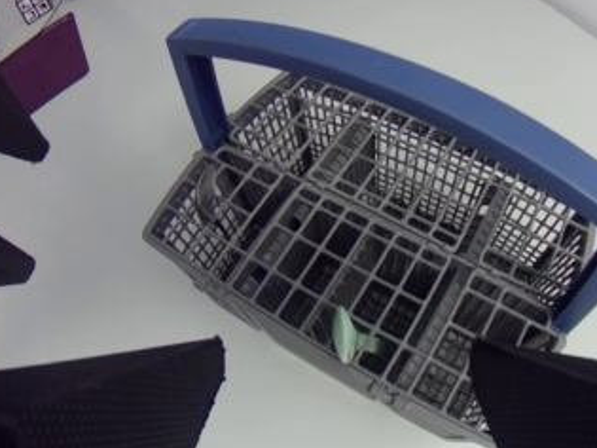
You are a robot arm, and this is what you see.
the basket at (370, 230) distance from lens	213 millimeters
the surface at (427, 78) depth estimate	125 millimeters
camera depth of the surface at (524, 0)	477 millimeters
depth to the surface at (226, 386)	304 millimeters
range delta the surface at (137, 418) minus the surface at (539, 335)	-110 millimeters
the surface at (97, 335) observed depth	339 millimeters
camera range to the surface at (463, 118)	117 millimeters
